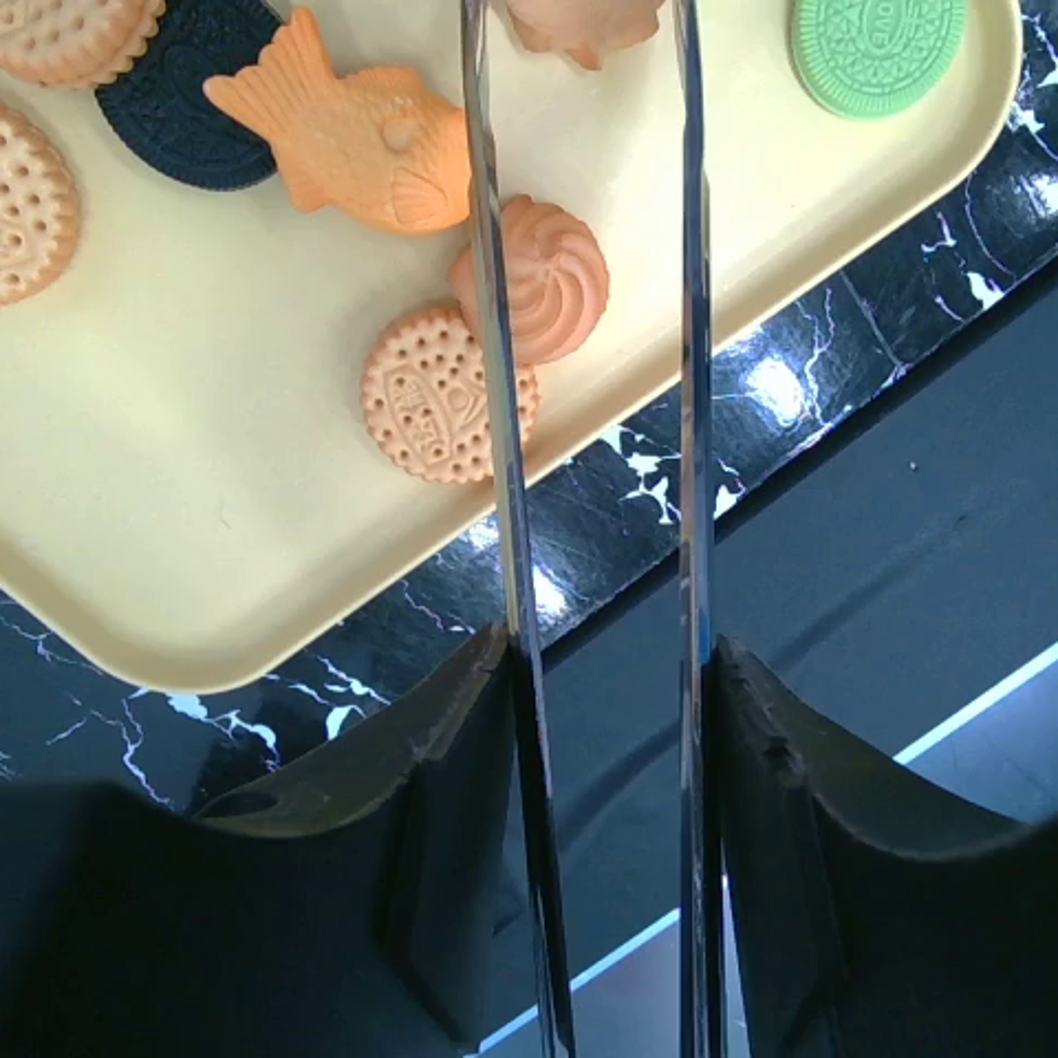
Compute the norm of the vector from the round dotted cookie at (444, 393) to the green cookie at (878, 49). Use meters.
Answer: 0.142
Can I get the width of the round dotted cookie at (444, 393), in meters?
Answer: 0.033
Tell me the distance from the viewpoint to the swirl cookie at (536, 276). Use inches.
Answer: 8.4
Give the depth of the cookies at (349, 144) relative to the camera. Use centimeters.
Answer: 19.3
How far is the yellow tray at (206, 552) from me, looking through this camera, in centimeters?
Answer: 25.0
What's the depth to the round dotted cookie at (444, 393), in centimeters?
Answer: 23.1
